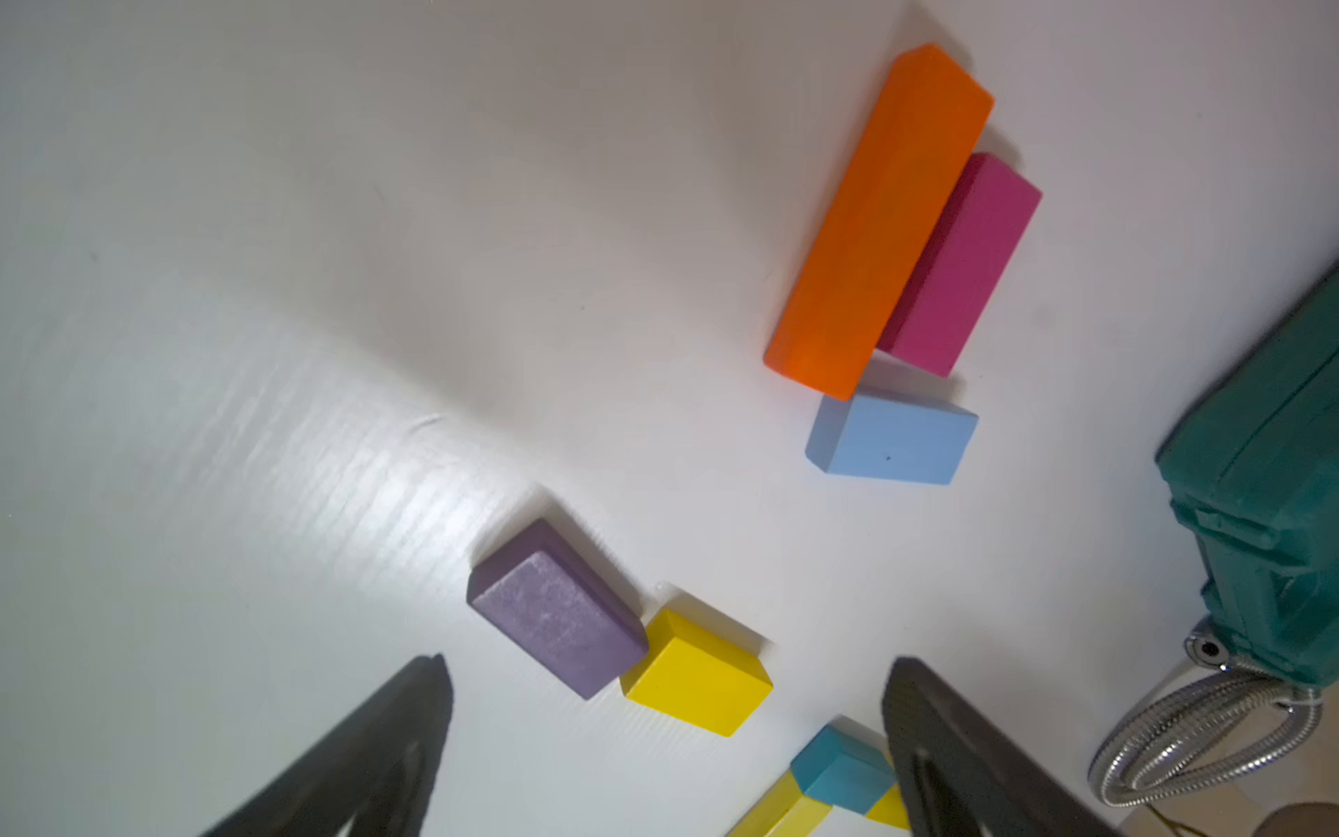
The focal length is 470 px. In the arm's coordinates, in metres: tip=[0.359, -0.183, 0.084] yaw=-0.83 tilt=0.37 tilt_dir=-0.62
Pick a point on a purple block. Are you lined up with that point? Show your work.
Purple block: at (537, 591)
Spot straight below the gripper: (596, 502)
Offset right in the picture ~ -0.022 m
Offset up in the picture ~ -0.018 m
Picture right, in the arm's axes = (cos(yaw), sin(yaw)) = (cos(-0.83), sin(-0.83)) = (0.675, -0.738)
Picture up, in the arm's axes = (-sin(yaw), cos(yaw)) = (0.738, 0.675)
Move = offset right * picture right + offset up * picture up = -0.022 * (0.675, -0.738) + (-0.018) * (0.738, 0.675) = (-0.028, 0.004) m
Target = tip + move = (0.359, -0.183) + (-0.028, 0.004) = (0.331, -0.179) m
Distance to move = sqrt((-0.028)**2 + 0.004**2) = 0.028 m
Lined up (within 0.02 m)? 0.028 >= 0.02, so no
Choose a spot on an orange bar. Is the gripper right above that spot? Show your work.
Orange bar: at (932, 109)
Spot straight below the gripper: (596, 502)
Offset right in the picture ~ 0.095 m
Offset up in the picture ~ 0.107 m
Picture right, in the arm's axes = (cos(yaw), sin(yaw)) = (cos(-0.83), sin(-0.83)) = (0.675, -0.738)
Picture up, in the arm's axes = (-sin(yaw), cos(yaw)) = (0.738, 0.675)
Move = offset right * picture right + offset up * picture up = 0.095 * (0.675, -0.738) + 0.107 * (0.738, 0.675) = (0.143, 0.002) m
Target = tip + move = (0.359, -0.183) + (0.143, 0.002) = (0.502, -0.181) m
Distance to move = sqrt(0.143**2 + 0.002**2) = 0.143 m
Lined up (within 0.02 m)? 0.143 >= 0.02, so no
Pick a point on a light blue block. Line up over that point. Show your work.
Light blue block: at (881, 434)
Spot straight below the gripper: (596, 502)
Offset right in the picture ~ 0.097 m
Offset up in the picture ~ 0.016 m
Picture right, in the arm's axes = (cos(yaw), sin(yaw)) = (cos(-0.83), sin(-0.83)) = (0.675, -0.738)
Picture up, in the arm's axes = (-sin(yaw), cos(yaw)) = (0.738, 0.675)
Move = offset right * picture right + offset up * picture up = 0.097 * (0.675, -0.738) + 0.016 * (0.738, 0.675) = (0.077, -0.061) m
Target = tip + move = (0.359, -0.183) + (0.077, -0.061) = (0.436, -0.244) m
Distance to move = sqrt(0.077**2 + (-0.061)**2) = 0.098 m
Already lined up (within 0.02 m)? 0.098 >= 0.02, so no
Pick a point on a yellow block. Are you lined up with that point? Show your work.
Yellow block: at (699, 678)
Spot straight below the gripper: (596, 502)
Offset right in the picture ~ 0.031 m
Offset up in the picture ~ -0.069 m
Picture right, in the arm's axes = (cos(yaw), sin(yaw)) = (cos(-0.83), sin(-0.83)) = (0.675, -0.738)
Picture up, in the arm's axes = (-sin(yaw), cos(yaw)) = (0.738, 0.675)
Move = offset right * picture right + offset up * picture up = 0.031 * (0.675, -0.738) + (-0.069) * (0.738, 0.675) = (-0.030, -0.069) m
Target = tip + move = (0.359, -0.183) + (-0.030, -0.069) = (0.329, -0.252) m
Distance to move = sqrt((-0.030)**2 + (-0.069)**2) = 0.075 m
Lined up (within 0.02 m)? 0.075 >= 0.02, so no
